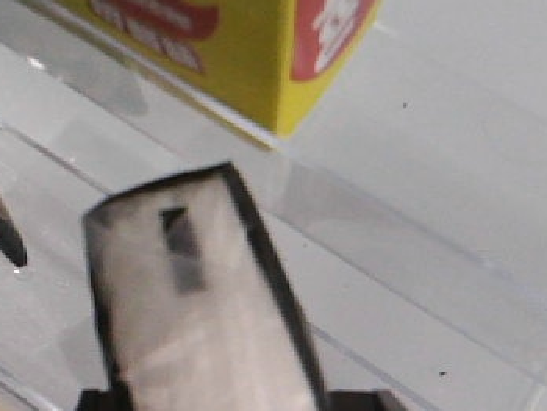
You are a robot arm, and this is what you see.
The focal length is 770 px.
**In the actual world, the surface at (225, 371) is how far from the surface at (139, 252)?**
0.7 inches.

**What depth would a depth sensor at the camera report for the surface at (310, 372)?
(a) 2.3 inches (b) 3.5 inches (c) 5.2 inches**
b

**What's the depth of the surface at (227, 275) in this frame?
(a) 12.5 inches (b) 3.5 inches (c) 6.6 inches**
b

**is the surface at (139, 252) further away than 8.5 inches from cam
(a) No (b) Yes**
a

